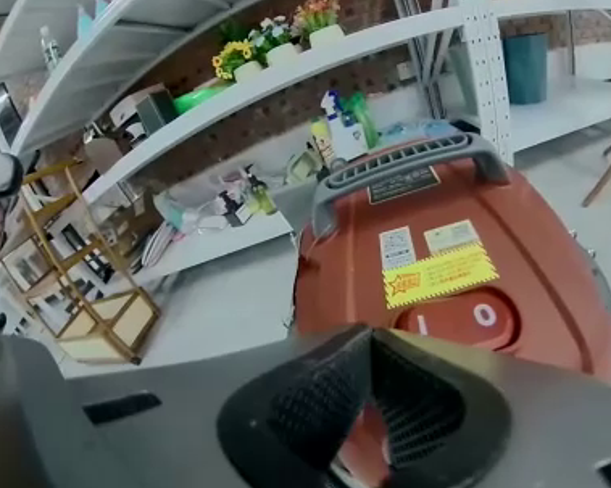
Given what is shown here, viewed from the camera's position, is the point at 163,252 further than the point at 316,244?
Yes

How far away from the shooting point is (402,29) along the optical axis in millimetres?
424

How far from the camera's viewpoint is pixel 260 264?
3.442 ft

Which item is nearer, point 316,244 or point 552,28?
point 316,244

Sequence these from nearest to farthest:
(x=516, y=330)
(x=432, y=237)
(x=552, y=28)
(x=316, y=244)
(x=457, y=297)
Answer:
(x=516, y=330)
(x=457, y=297)
(x=432, y=237)
(x=316, y=244)
(x=552, y=28)

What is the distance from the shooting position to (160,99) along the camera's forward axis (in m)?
0.682

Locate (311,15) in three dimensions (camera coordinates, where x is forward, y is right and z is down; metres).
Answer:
(0.590, -0.027, -0.715)

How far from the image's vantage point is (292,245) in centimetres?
103.3

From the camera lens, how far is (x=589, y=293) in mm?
67

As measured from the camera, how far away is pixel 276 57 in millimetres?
707

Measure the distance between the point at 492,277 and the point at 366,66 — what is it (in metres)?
1.269

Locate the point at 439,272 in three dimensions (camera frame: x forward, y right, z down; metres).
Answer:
(0.121, 0.072, 0.018)

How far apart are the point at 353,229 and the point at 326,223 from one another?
21mm

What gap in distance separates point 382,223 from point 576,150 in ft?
3.754

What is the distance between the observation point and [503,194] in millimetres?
125

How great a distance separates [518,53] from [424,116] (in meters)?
0.564

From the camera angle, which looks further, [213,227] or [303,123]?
[303,123]

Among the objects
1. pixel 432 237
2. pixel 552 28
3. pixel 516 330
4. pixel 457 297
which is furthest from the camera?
pixel 552 28

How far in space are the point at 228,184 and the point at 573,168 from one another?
4.966ft

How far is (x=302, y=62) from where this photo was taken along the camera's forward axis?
51.8 centimetres

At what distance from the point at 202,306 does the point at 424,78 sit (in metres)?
1.433

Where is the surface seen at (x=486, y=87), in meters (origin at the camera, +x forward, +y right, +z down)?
(0.460, 0.476, -0.430)

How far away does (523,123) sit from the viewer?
0.570 metres
